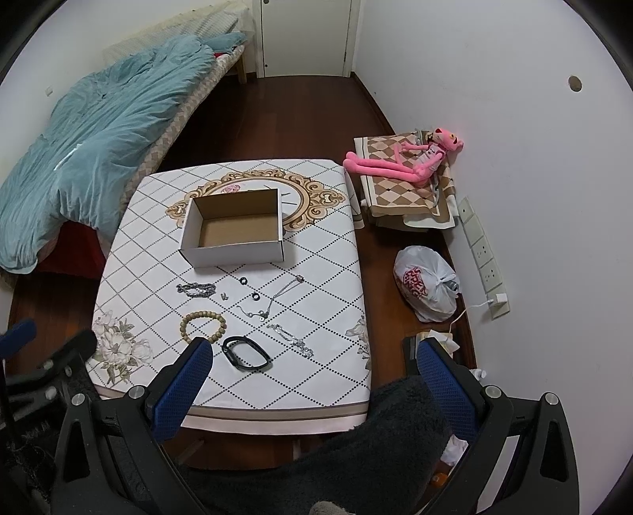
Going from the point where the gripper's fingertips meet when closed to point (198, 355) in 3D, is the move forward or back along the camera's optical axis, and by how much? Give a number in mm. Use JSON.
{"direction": "back", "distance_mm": 35}

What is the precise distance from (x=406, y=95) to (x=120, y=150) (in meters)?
1.36

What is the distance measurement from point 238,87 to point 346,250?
7.415ft

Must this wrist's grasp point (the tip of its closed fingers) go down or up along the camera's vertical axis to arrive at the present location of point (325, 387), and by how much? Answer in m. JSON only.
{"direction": "down", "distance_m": 0.150}

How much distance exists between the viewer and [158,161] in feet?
2.14

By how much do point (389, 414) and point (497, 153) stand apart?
78.1 centimetres

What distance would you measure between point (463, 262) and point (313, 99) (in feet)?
5.49

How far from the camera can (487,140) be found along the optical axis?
568 mm

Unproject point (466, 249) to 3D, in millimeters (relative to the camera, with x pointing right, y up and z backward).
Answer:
(573, 74, -794)

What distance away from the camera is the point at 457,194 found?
2.660 ft

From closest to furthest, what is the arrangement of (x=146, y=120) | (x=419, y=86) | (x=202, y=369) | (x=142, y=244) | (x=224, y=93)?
1. (x=202, y=369)
2. (x=142, y=244)
3. (x=146, y=120)
4. (x=419, y=86)
5. (x=224, y=93)

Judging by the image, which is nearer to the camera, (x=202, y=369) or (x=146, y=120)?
(x=202, y=369)

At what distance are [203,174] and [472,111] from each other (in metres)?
0.90

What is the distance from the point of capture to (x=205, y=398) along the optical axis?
33.2 cm

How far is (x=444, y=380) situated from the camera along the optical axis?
80 mm

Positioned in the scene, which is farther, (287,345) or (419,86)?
(419,86)

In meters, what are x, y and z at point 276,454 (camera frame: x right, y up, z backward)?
(-0.126, -0.614, -0.632)

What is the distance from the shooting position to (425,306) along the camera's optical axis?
0.78 metres

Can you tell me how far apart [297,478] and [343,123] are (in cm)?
178.2

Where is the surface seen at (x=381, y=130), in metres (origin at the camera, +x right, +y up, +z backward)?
(0.459, 0.958, -1.448)

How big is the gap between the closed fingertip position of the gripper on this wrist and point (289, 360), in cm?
27.0

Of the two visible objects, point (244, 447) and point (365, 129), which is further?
point (365, 129)

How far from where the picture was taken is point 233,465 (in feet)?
1.97

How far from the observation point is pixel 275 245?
0.40m

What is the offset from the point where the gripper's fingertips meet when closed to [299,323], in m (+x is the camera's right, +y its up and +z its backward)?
(-0.027, -0.053, -0.272)

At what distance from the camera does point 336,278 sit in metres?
0.44

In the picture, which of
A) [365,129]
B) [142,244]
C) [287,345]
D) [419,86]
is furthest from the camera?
[365,129]
